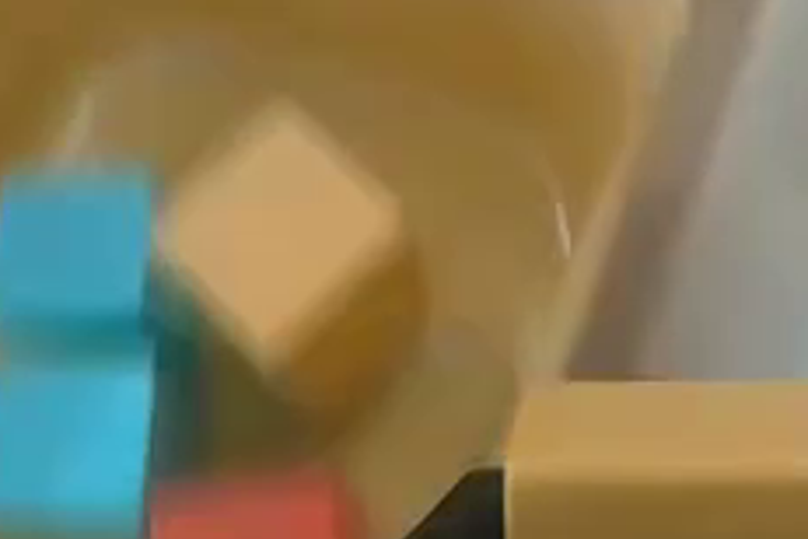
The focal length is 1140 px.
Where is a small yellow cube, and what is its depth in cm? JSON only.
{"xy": [285, 246], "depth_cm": 19.4}
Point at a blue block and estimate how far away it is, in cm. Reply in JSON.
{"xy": [68, 236], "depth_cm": 19.8}
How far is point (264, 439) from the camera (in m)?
0.215
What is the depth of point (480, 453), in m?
0.216
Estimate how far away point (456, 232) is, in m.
0.229
